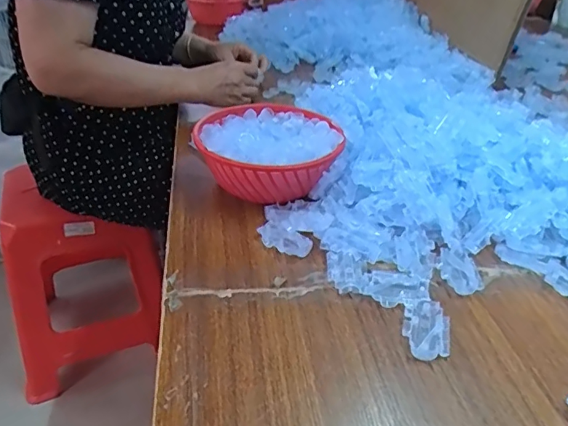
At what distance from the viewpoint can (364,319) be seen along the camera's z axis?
1.624ft

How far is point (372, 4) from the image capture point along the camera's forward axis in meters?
1.359

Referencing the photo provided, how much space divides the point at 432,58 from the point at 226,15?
0.779m

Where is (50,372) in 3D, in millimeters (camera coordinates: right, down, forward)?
(-542, 370, 1140)

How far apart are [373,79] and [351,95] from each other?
0.140ft

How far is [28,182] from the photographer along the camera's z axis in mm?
1091

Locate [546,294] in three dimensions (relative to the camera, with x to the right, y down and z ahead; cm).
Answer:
(28.6, 8.9, 53.4)

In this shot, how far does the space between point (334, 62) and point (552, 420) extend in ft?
3.119

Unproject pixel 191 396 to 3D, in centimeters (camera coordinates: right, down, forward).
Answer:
(-7.7, 15.4, 41.1)

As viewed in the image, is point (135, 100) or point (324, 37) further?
point (324, 37)

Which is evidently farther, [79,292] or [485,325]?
[79,292]

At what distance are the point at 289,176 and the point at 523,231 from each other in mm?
286

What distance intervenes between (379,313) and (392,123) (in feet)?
1.000

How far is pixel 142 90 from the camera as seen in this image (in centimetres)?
91.7

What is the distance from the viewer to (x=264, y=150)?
618 mm

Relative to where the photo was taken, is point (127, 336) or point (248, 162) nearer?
point (248, 162)

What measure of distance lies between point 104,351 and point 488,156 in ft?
3.130

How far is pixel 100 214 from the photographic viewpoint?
0.971 m

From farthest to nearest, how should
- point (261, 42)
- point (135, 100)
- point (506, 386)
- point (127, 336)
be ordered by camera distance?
point (261, 42)
point (127, 336)
point (135, 100)
point (506, 386)

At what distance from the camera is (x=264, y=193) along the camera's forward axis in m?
0.651

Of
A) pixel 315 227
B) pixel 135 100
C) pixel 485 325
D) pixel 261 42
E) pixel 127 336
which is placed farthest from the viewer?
pixel 261 42

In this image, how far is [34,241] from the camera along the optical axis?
99.9cm

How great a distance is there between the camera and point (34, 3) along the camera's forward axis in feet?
2.513
